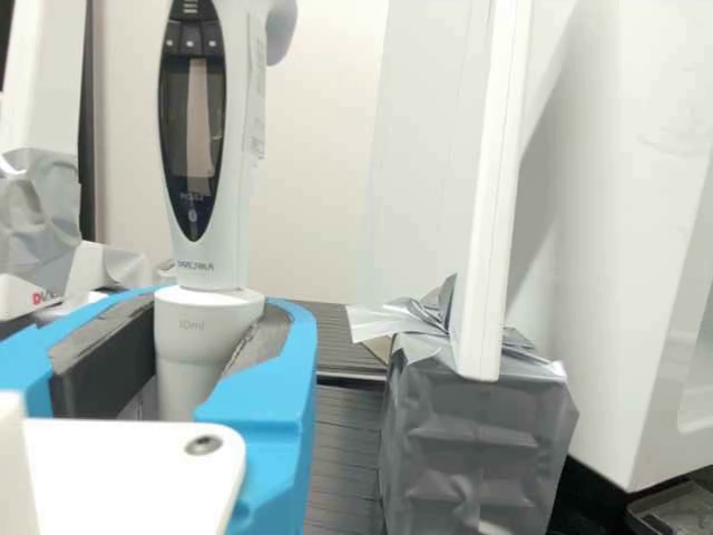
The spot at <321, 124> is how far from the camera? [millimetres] 1032 mm.
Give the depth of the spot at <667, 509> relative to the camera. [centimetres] 31.1 cm or so.
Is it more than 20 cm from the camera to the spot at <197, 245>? no
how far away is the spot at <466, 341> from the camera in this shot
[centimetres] Close to 24.8 cm.
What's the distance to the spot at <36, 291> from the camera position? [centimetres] It's about 28.3 cm away.
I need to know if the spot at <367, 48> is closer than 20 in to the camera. no
